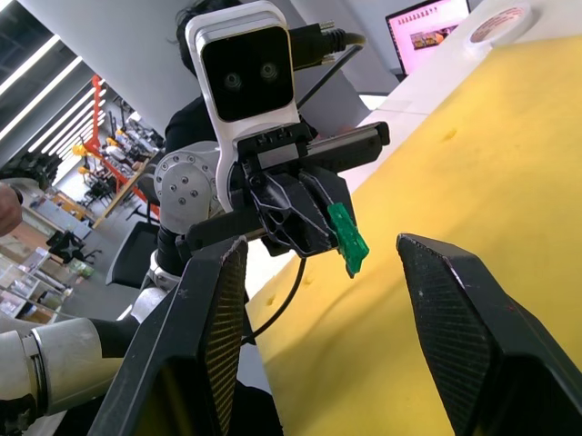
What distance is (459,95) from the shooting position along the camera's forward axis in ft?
1.531

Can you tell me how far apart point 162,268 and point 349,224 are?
0.782ft

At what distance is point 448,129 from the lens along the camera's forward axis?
42.8 centimetres

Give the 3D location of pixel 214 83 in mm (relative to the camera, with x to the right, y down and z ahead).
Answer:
(-37, -62, 164)

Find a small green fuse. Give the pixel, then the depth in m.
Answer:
(347, 238), 0.108 m

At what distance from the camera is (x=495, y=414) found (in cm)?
6.3

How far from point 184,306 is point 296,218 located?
0.077 m

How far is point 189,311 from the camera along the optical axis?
65mm

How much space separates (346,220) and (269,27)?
0.334 feet

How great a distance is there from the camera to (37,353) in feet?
0.857

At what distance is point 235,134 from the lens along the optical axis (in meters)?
0.180

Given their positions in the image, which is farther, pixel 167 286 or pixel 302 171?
pixel 167 286

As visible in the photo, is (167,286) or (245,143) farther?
(167,286)

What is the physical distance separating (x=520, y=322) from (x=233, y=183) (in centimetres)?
14.1

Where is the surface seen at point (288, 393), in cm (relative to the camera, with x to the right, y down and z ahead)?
(-0.4, 15.9, 31.6)

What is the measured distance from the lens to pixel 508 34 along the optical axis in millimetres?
487

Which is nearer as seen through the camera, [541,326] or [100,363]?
[541,326]

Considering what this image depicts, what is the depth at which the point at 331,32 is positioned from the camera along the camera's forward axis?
0.180 meters
